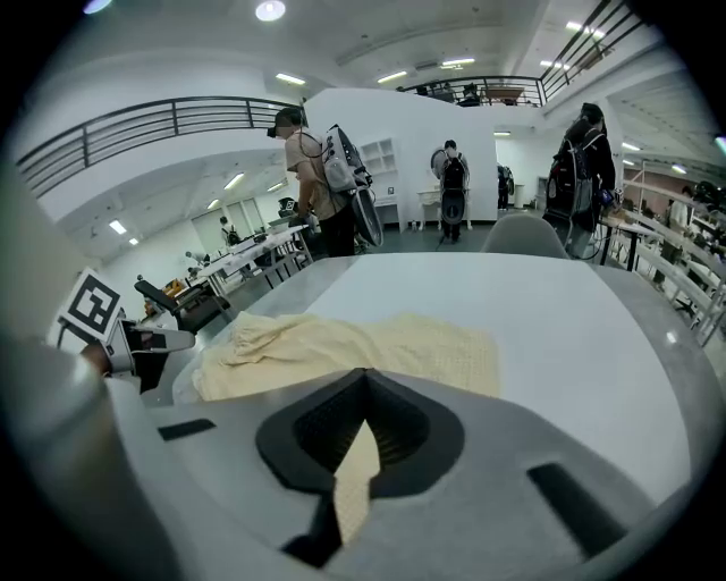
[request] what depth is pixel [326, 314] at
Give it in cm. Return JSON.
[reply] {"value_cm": 36}
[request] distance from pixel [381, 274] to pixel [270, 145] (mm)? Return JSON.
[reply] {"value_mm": 4248}
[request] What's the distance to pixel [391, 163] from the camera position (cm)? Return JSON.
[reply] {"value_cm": 309}
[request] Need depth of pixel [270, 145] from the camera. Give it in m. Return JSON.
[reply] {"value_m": 2.77}
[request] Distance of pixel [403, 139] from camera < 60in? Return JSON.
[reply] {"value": false}
